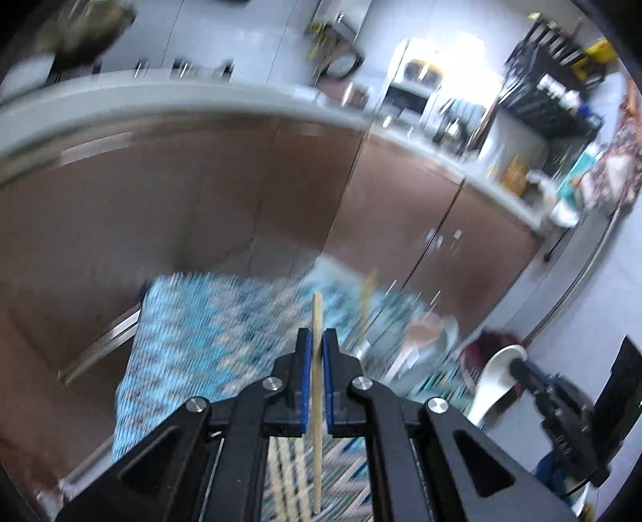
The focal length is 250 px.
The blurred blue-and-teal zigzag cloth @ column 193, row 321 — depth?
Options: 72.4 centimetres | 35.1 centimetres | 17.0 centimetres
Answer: 35.1 centimetres
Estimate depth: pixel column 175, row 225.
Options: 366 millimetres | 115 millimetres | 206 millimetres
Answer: 366 millimetres
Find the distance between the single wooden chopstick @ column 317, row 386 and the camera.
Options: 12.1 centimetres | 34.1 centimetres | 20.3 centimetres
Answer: 12.1 centimetres
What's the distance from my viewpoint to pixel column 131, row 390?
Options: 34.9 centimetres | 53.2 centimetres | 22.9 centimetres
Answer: 22.9 centimetres
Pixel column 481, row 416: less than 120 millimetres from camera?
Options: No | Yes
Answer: No
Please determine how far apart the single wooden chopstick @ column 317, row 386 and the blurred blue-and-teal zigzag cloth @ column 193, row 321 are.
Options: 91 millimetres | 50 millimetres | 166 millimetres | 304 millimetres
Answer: 304 millimetres
